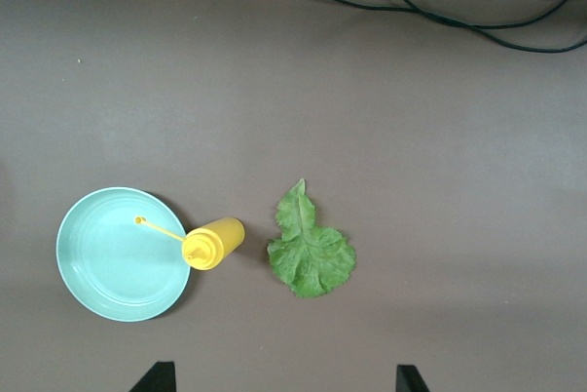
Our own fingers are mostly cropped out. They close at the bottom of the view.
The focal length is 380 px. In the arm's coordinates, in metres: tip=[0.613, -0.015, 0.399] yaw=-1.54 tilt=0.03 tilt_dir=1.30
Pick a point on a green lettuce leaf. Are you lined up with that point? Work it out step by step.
Green lettuce leaf: pixel (312, 257)
Spot straight below the gripper: (311, 248)
Offset right in the picture ≈ 0.002 m
Offset up in the picture ≈ -0.014 m
Picture right, in the arm's axes = (cos(yaw), sin(yaw)) = (cos(-1.54), sin(-1.54)) = (0.031, -1.000)
Picture up, in the arm's axes = (-sin(yaw), cos(yaw)) = (1.000, 0.031)
Move = offset right × picture right + offset up × picture up = 0.002 × (0.031, -1.000) + (-0.014) × (1.000, 0.031) = (-0.014, -0.002) m
Goal = tip + move = (0.613, -0.015) + (-0.014, -0.002) = (0.599, -0.017) m
Distance to move = √((-0.014)² + (-0.002)²) = 0.014 m
Lined up (within 0.02 m)? 0.014 < 0.02, so yes
